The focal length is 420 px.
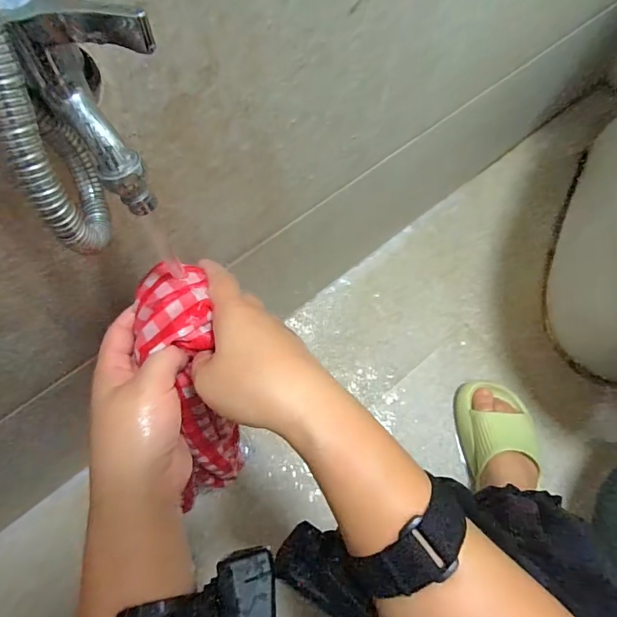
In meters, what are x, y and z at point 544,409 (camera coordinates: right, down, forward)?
(0.376, 0.160, 0.697)

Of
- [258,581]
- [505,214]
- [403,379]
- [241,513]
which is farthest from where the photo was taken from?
[505,214]

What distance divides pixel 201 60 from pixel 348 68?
0.15 meters

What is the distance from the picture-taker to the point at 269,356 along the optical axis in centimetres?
23.2

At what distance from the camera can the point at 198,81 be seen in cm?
25.1

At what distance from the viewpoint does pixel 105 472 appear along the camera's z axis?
0.23 metres

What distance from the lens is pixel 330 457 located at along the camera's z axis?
218 millimetres

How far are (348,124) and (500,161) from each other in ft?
2.00

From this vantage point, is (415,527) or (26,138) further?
(415,527)

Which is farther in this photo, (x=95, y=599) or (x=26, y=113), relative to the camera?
(x=95, y=599)

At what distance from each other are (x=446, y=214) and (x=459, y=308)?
20.3cm

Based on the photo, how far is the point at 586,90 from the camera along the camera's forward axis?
0.84 metres

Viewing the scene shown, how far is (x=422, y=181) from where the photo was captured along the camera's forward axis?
2.660 feet

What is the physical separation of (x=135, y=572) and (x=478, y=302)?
0.68 meters

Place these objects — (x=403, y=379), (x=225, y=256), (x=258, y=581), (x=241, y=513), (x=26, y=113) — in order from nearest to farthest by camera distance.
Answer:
1. (x=26, y=113)
2. (x=258, y=581)
3. (x=225, y=256)
4. (x=241, y=513)
5. (x=403, y=379)

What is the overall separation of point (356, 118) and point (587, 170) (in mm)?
683

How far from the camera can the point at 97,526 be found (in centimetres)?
22.4

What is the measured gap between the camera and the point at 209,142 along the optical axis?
297 millimetres

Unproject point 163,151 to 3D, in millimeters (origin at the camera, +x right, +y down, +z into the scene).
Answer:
(-98, -105, 273)

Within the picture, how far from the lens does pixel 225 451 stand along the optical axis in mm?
389

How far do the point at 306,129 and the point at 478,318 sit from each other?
1.706ft

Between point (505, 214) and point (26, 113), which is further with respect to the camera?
point (505, 214)

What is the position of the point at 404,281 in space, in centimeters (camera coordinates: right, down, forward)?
(17.8, -5.1, 78.3)
